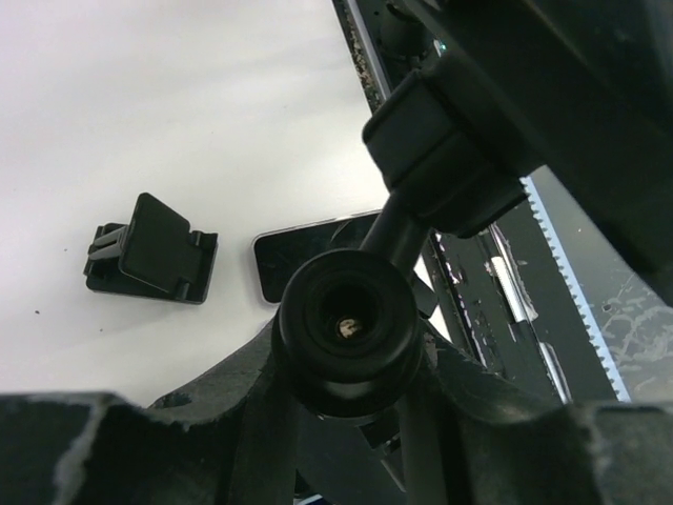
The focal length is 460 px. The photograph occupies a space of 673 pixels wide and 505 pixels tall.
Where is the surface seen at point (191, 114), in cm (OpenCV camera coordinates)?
(-16.1, -15.4, 51.4)

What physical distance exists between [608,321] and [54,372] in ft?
1.747

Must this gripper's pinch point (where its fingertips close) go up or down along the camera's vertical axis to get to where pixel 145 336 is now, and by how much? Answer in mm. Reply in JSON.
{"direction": "down", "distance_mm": 59}

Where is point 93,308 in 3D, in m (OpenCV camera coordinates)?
(-0.231, 0.053, 0.440)

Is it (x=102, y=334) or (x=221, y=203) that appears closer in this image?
(x=102, y=334)

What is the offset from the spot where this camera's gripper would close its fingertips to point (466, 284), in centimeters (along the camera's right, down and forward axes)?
(12.8, 1.3, 30.8)

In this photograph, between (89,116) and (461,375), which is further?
(89,116)

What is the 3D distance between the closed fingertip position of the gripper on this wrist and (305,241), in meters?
0.312

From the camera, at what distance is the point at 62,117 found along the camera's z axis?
50.8 centimetres

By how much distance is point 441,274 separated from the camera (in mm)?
461

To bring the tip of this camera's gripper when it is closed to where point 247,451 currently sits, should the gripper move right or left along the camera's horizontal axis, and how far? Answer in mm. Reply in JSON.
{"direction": "left", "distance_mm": 19}

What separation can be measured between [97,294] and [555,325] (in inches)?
17.68

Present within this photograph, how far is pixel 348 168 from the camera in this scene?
49.6 cm

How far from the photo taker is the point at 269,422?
3.48 inches

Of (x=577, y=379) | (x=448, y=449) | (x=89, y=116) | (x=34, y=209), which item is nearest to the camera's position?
(x=448, y=449)

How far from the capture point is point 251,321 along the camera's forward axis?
0.439 m

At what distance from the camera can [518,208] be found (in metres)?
0.483

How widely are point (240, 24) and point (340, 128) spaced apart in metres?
0.190

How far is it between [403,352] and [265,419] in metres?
0.034

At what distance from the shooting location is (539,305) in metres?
0.448

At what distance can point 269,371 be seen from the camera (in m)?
0.091

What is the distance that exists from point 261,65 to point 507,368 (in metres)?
0.431

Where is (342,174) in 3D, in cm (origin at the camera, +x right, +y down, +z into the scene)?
(0.7, -8.5, 49.3)

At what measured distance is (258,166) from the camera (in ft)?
1.620

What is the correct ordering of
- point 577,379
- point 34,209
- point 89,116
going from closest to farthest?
point 577,379 → point 34,209 → point 89,116

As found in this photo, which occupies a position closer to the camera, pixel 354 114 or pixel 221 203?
pixel 221 203

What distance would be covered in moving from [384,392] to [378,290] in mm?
24
